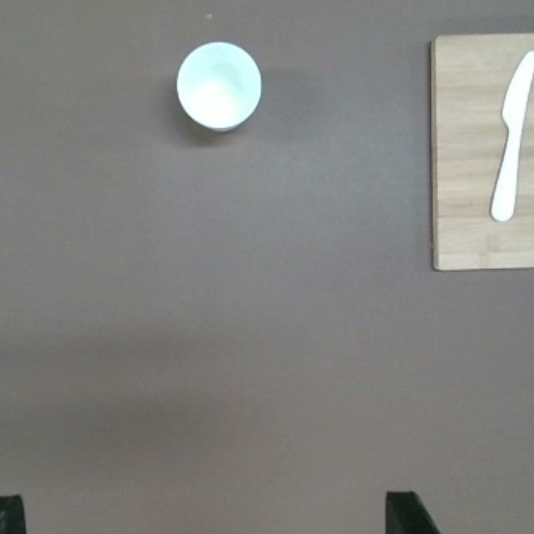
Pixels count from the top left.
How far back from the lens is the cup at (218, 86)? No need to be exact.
~56cm

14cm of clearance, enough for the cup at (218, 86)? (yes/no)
yes

